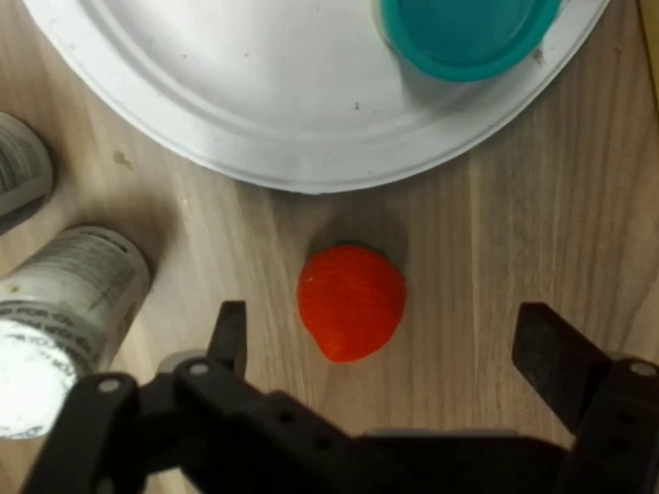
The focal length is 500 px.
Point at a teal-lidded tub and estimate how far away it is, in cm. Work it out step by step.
Pixel: (467, 34)
Endpoints: (388, 41), (541, 41)
Size in the image = 541 − 388 = 153 px
Physical size ≈ 4.3 cm
Depth = focal length × physical size ÷ size in the image = 500 × 4.3 ÷ 153 = 14.1 cm
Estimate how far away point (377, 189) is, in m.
0.21
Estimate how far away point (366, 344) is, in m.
0.19
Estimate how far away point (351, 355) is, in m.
0.19
